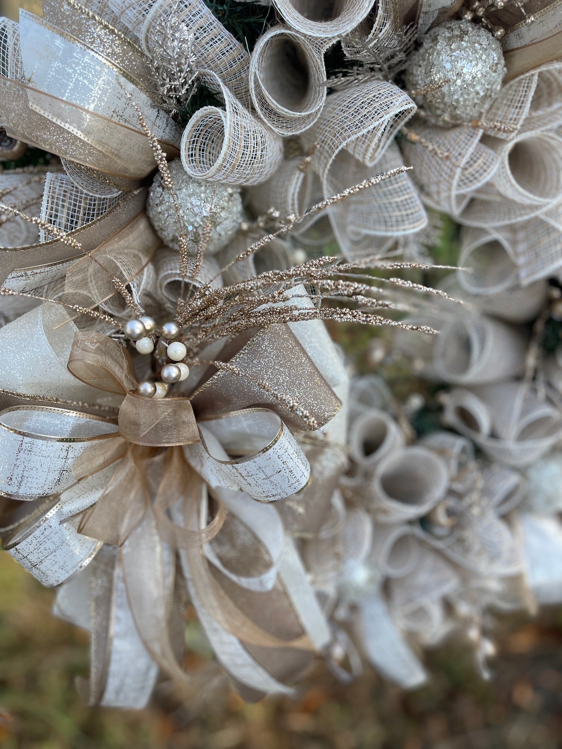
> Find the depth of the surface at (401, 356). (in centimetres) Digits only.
75.6
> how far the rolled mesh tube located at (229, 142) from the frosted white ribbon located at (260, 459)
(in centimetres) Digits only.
21.9
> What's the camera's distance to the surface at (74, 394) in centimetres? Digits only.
53.8
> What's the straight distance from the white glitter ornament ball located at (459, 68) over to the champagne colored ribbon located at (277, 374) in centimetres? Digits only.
26.6
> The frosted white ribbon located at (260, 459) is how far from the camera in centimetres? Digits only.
47.2
